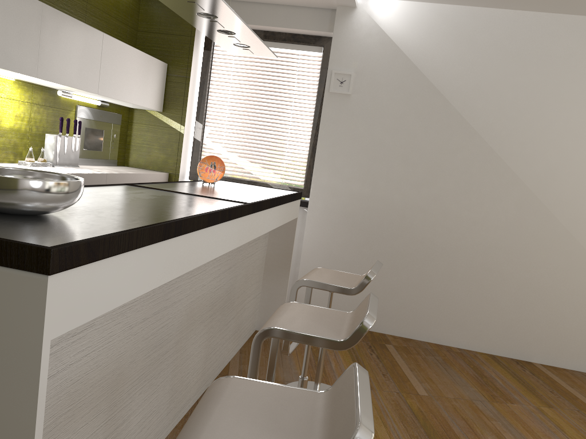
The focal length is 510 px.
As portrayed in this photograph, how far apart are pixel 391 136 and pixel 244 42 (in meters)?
1.74

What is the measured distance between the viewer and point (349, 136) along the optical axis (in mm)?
4268

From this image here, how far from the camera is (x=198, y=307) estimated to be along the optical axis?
255cm

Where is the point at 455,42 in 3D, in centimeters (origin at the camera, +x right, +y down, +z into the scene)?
(129, -141, 405)

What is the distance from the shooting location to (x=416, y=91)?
4140 millimetres

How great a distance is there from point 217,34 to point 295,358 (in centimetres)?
218

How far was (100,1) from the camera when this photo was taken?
4.03m

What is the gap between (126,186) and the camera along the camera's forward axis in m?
2.47

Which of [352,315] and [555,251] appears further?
[555,251]

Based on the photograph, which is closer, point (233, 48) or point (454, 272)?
point (233, 48)

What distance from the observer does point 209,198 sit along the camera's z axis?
2445 mm

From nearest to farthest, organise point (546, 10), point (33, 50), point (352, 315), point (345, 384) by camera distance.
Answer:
point (345, 384), point (352, 315), point (33, 50), point (546, 10)

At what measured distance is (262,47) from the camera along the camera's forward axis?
9.71 ft

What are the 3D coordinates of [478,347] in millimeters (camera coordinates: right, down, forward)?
(1544, 1067, 4232)

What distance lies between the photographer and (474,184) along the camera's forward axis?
4122 millimetres

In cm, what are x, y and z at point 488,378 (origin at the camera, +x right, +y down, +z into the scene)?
(142, 115, 368)

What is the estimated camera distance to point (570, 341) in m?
4.10

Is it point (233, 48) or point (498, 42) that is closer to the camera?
point (233, 48)

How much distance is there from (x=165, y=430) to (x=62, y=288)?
61.9 inches

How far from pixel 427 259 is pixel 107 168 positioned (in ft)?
9.04

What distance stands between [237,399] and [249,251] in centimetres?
211

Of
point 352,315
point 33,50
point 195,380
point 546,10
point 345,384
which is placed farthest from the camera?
point 546,10

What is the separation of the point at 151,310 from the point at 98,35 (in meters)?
2.36
